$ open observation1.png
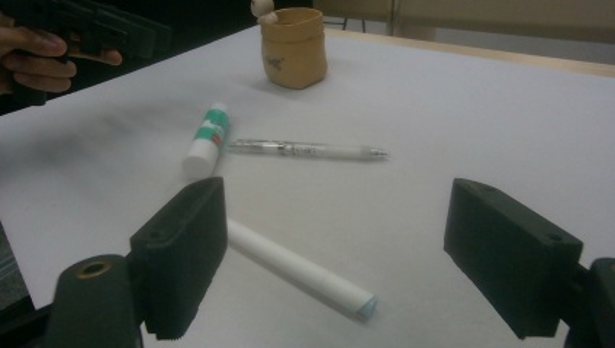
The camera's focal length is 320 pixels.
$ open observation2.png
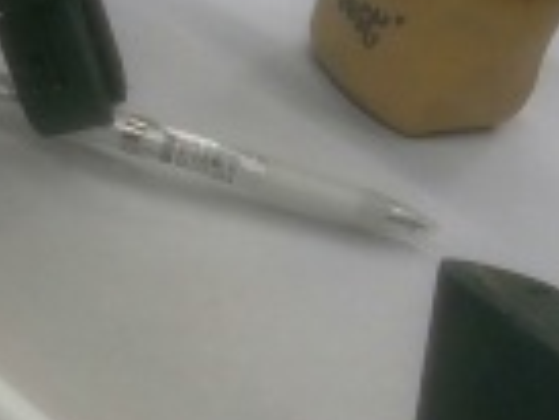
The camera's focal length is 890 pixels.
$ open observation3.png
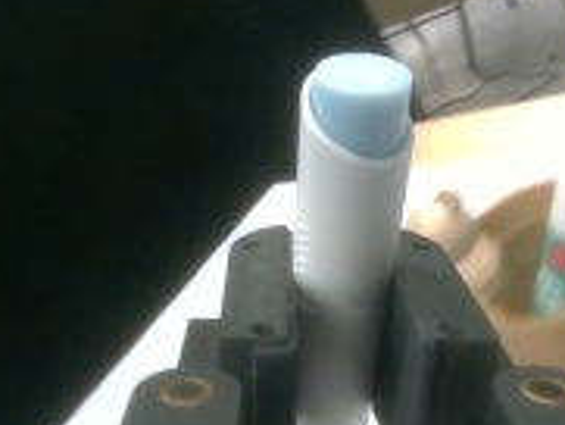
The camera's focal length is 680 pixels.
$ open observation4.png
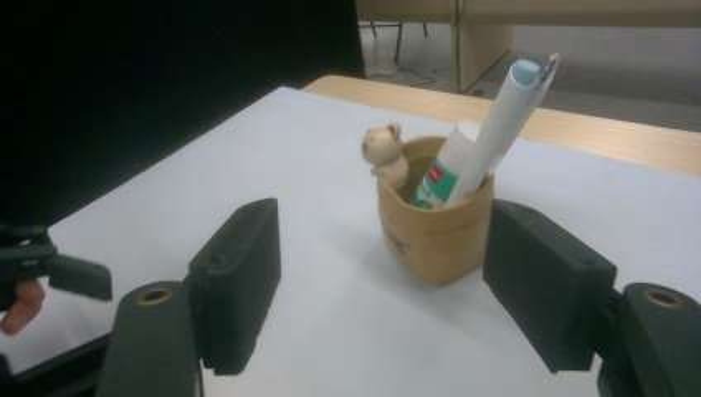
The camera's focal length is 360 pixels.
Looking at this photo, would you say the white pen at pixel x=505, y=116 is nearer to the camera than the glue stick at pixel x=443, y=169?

yes

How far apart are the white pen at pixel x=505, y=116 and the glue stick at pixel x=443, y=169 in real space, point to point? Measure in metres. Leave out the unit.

0.057

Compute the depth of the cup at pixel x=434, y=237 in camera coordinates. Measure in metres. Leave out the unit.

0.219

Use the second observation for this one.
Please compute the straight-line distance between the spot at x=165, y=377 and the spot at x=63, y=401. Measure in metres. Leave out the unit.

0.027

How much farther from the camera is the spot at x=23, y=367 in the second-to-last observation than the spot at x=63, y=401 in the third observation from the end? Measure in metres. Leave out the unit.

1.004

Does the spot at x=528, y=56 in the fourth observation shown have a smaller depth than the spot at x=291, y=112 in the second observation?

no

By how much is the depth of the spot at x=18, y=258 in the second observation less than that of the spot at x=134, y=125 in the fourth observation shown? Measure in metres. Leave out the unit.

0.862

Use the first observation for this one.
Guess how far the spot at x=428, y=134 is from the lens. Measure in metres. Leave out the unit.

0.291

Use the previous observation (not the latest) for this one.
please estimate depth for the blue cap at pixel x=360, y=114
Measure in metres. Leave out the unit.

0.076

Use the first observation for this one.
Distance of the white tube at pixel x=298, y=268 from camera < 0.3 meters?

yes

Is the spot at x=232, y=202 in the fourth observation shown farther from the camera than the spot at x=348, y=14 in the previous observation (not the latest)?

no

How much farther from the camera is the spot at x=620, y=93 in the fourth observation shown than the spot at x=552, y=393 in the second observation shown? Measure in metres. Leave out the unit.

1.478

